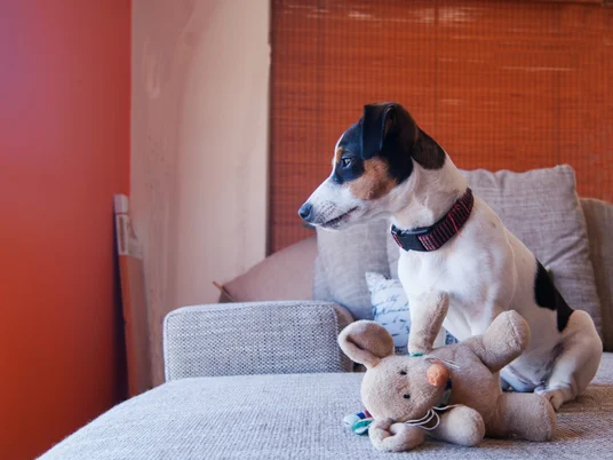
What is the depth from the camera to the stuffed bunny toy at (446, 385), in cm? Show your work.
Opposite edges: (339, 347), (529, 332)
True span across the view ≈ 25.7 cm
Span in the image = sqrt((529 - 339)^2 + (347 - 332)^2) = 191 px
Focal length ≈ 620 px
Distance = focal length * true span / span in the image = 620 * 25.7 / 191 = 83.4 cm
